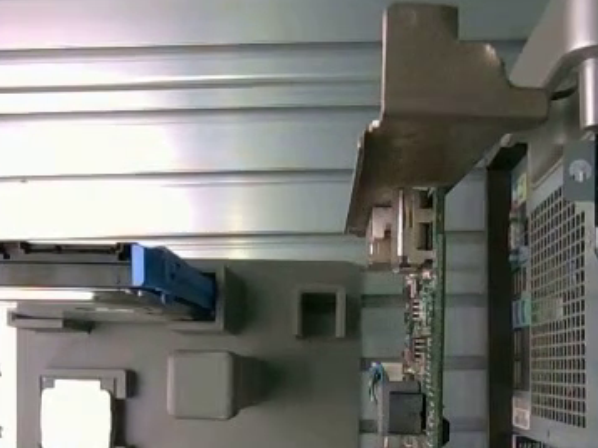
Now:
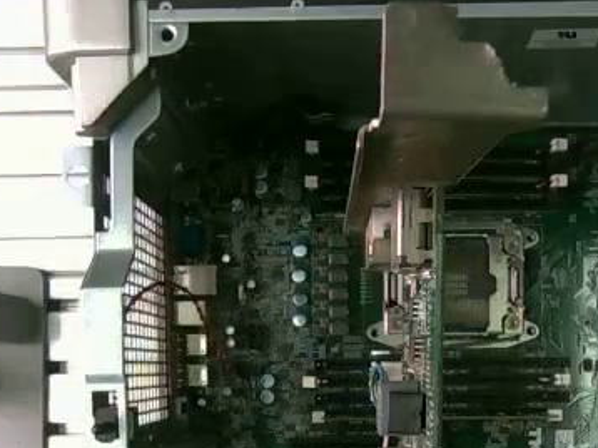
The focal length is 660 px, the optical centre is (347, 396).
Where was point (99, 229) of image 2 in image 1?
out of view
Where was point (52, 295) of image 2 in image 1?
[367, 291]
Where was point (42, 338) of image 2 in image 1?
[359, 335]
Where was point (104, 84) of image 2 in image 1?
out of view
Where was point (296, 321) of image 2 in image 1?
out of view
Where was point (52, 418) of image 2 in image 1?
[364, 416]
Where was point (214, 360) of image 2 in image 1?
hidden
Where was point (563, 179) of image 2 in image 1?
out of view
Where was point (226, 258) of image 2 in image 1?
hidden
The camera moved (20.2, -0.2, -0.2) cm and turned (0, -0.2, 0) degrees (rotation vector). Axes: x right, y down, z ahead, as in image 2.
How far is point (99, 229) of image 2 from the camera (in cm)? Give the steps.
In image 1: out of view, so can't triangulate
Depth by eye: about 26.4 cm
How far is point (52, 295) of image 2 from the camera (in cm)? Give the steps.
In image 1: (367, 291)
Lens distortion: small
Without the rotation = (367, 291) rotated by (0, 0.2, 0) degrees = (369, 291)
Disparity in x = 369 - 52 = 317 px
Pixels from centre = 369 - 347 = 22 px
Depth = (focal length * move right - pixels from centre * move ahead) / disparity = (660 * 20.2 - 22 * (-0.2)) / 317 = (13332 - (-4.4)) / 317 = 13336.4 / 317 = 42.1 cm
